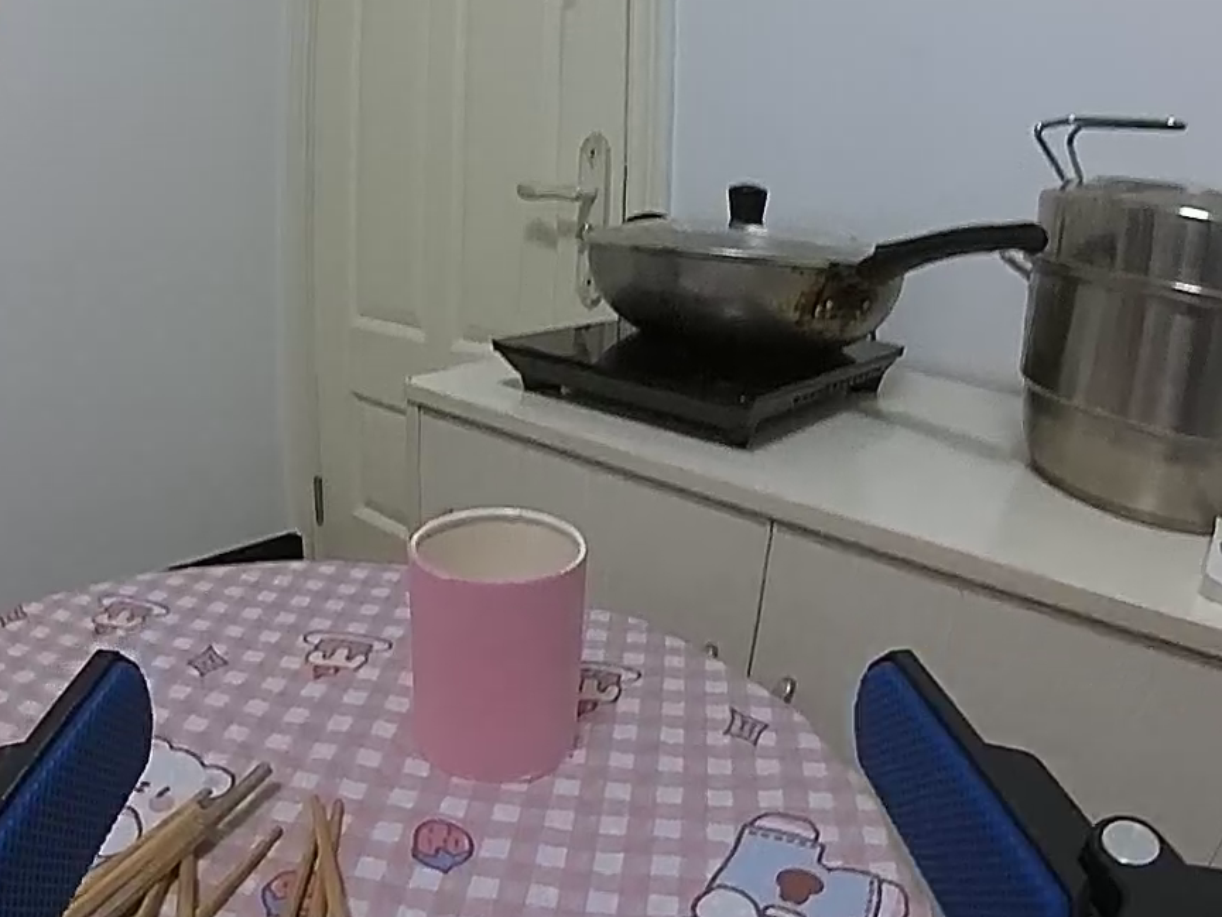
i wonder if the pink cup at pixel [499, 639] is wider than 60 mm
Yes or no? yes
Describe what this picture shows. A gripper reaches over a round table with a pink checked cloth, a pink cylindrical cup and some wooden sticks, with cookware on a white counter behind it.
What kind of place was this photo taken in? It looks like a kitchen or dining area with a table beside a white counter.
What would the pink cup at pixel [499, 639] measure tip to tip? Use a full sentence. Measured along its longest side, the pink cup at pixel [499, 639] is about 134 mm.
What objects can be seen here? There is a pink cup, a bunch of wooden sticks, a lidded pan on a black cooktop, and a tall steel pot.
